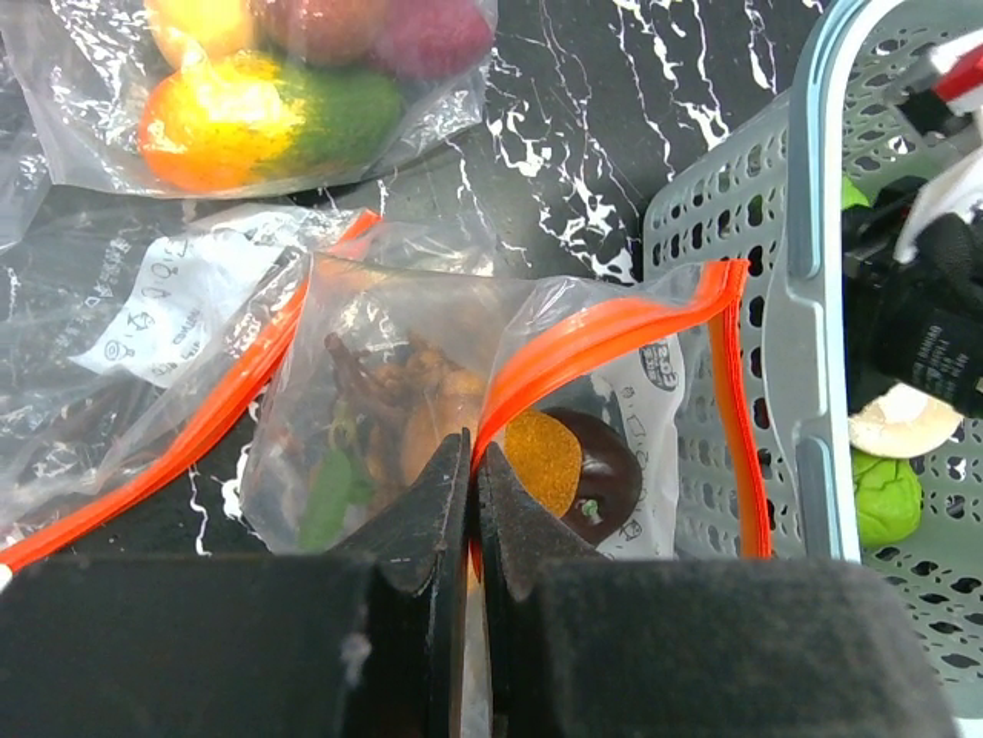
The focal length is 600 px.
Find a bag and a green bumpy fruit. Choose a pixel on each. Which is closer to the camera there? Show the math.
Bag: pixel (162, 99), depth ~ 24.7 cm
Green bumpy fruit: pixel (885, 483), depth ~ 33.8 cm
Compare the depths: 24.7 < 33.8
Closer to the camera: bag
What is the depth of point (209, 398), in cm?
29.5
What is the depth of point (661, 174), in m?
0.383
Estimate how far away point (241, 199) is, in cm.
30.4
